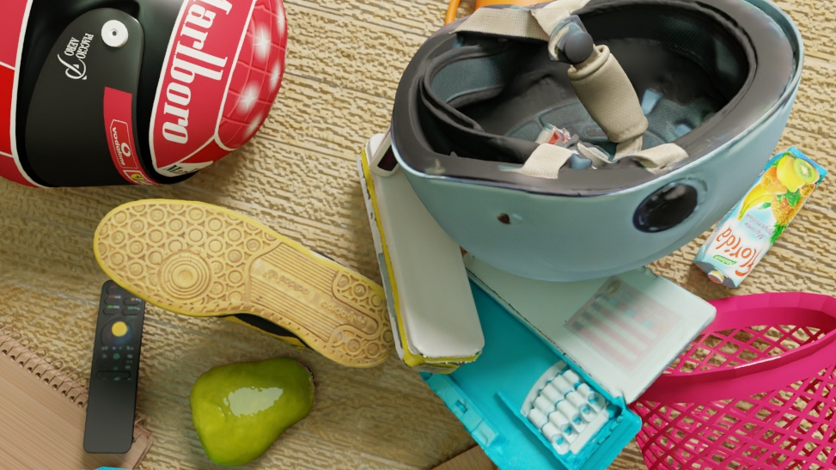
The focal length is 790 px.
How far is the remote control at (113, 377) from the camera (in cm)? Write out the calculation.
Edge pixels: (120, 286), (104, 454)
Physical size parallel to the image plane ≈ 14.8 cm
Apparent size = √((120 - 104)² + (454 - 286)²) = 169 px
Distance = focal length × physical size / apparent size = 790 × 14.8 / 169 = 69.2 cm
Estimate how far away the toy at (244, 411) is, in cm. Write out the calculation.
Edge pixels: (189, 402), (313, 402)
Physical size parallel to the image plane ≈ 10.7 cm
Apparent size = 313 - 189 = 124 px
Distance = focal length × physical size / apparent size = 790 × 10.7 / 124 = 68.2 cm
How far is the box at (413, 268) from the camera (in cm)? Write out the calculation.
Edge pixels: (384, 134), (445, 373)
Physical size parallel to the image plane ≈ 19.7 cm
Apparent size = √((445 - 384)² + (373 - 134)²) = 247 px
Distance = focal length × physical size / apparent size = 790 × 19.7 / 247 = 63.0 cm
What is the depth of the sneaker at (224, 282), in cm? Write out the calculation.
Edge pixels: (94, 230), (389, 324)
Physical size parallel to the image plane ≈ 25.1 cm
Apparent size = √((389 - 94)² + (324 - 230)²) = 310 px
Distance = focal length × physical size / apparent size = 790 × 25.1 / 310 = 64.0 cm
